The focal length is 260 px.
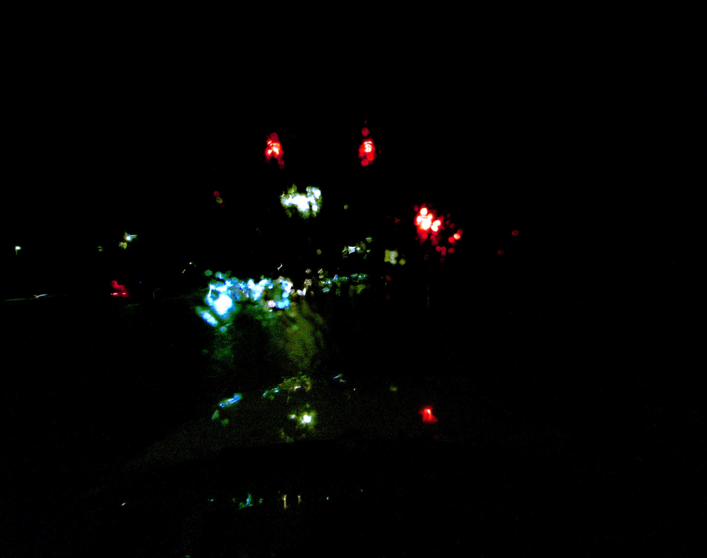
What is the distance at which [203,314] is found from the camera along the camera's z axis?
11515mm

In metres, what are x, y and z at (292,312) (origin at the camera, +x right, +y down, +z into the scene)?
(-2.96, 1.55, 11.89)

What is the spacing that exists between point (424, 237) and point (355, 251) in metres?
42.8

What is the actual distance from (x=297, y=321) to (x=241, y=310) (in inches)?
441

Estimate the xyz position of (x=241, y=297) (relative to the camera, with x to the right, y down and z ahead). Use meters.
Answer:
(-8.35, 1.46, 18.95)

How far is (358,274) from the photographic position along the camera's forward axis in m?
70.8

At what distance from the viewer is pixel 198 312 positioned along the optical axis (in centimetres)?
1277

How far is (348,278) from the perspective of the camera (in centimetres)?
7085

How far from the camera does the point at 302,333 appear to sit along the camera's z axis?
7.47 m

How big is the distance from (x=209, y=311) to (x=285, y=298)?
7522mm

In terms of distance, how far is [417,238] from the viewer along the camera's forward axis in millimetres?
9779

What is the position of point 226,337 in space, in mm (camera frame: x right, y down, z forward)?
(-3505, 1571, 7008)

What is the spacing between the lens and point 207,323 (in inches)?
361

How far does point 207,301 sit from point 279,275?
990 cm

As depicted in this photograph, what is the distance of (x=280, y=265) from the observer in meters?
19.9

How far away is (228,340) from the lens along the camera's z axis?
6609 mm

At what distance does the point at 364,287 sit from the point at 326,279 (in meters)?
16.2
